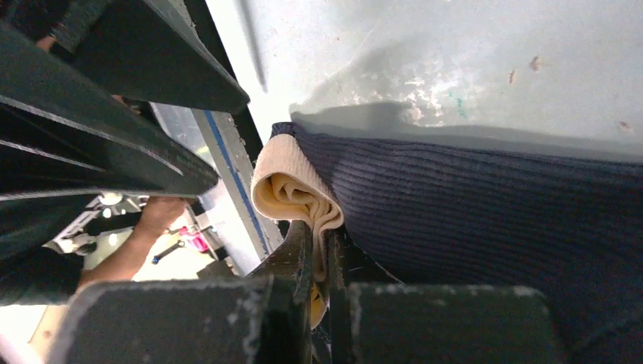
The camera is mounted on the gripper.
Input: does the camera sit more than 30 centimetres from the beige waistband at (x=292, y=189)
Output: no
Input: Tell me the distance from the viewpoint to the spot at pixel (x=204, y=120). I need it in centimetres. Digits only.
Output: 29.1
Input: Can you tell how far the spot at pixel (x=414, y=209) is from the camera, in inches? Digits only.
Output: 3.6
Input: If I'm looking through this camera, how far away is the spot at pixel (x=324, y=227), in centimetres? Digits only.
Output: 12.1
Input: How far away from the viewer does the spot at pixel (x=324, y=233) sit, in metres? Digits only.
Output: 0.117
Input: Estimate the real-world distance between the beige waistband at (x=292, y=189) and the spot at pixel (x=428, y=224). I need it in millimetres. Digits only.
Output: 61
